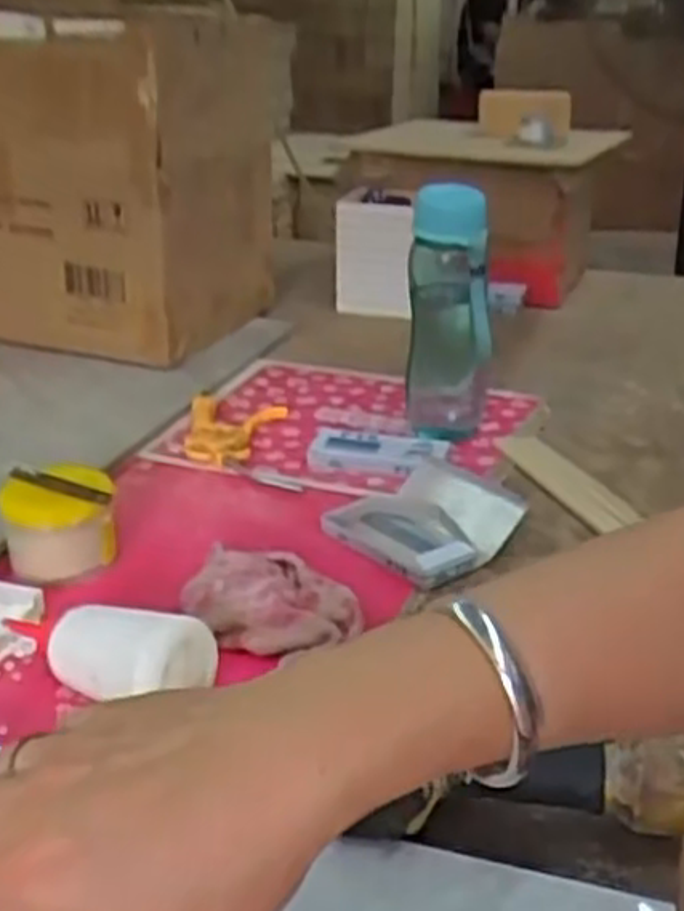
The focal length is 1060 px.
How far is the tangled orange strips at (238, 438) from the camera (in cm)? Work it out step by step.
Edges: (189, 414), (288, 414)
Real span ≈ 9.5 cm
Apparent span = 288 - 189 = 99 px
Distance = focal length × real span / apparent span = 1060 × 9.5 / 99 = 101.7 cm
